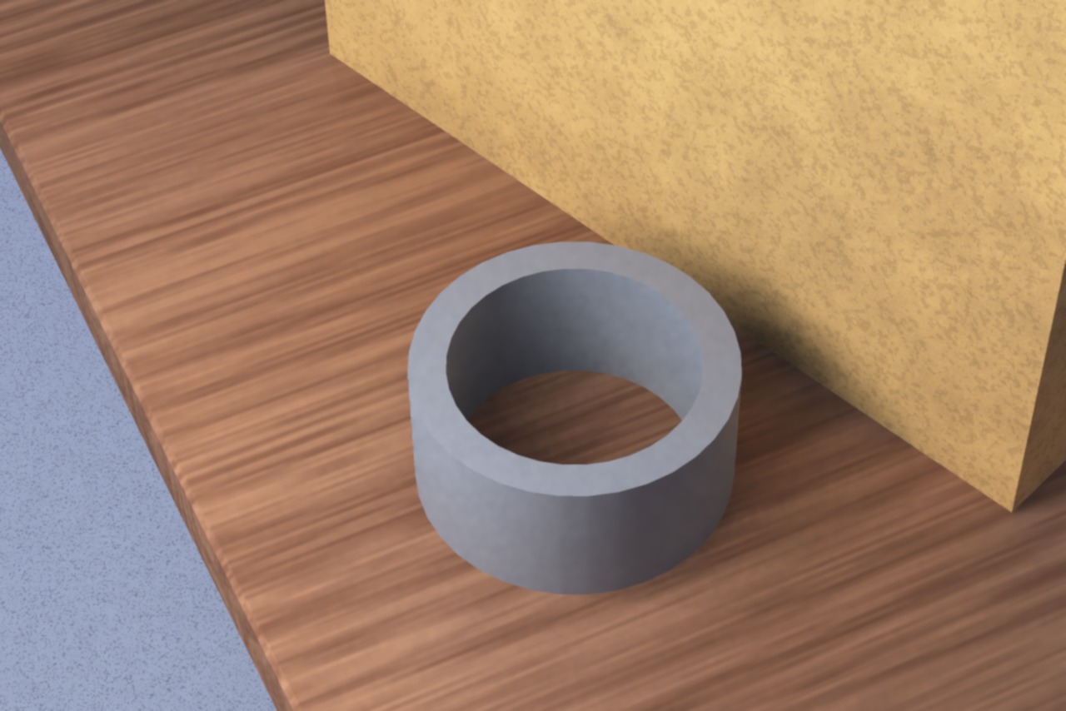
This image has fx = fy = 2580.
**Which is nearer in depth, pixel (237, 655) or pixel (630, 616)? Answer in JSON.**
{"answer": "pixel (630, 616)"}

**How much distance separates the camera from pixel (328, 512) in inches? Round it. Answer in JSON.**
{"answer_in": 31}

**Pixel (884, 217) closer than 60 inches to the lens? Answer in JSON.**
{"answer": true}

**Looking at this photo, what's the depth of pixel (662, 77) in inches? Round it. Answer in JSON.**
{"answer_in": 31}

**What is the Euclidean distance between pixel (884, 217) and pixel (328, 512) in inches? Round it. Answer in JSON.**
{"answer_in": 8}

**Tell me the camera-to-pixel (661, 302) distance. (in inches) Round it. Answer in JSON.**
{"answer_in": 31}

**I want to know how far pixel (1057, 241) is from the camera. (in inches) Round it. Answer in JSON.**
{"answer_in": 27}

